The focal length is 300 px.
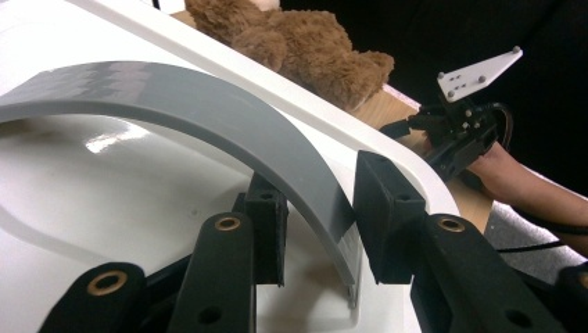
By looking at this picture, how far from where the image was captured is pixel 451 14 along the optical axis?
98.2 cm

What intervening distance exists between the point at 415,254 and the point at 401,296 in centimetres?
4.3

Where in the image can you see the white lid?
(104, 201)

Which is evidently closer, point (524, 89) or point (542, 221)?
point (542, 221)

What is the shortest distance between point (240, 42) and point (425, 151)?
293mm

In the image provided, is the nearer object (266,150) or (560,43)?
(266,150)

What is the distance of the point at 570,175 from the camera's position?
1.107 metres

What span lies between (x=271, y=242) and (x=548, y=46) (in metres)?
1.204

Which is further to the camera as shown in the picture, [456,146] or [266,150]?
[456,146]

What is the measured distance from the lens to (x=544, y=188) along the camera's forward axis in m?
0.369

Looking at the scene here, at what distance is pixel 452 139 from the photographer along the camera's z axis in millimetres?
351

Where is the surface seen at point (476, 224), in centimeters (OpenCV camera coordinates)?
(23.0, 7.2, 37.7)

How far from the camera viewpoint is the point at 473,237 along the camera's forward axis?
65 millimetres

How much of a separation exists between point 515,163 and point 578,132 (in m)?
0.943

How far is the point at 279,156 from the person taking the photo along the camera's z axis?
0.082 meters

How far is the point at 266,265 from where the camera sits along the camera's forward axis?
0.256 ft

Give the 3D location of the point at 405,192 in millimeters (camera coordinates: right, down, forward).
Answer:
(29, 7, 78)

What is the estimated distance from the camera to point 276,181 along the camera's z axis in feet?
0.251
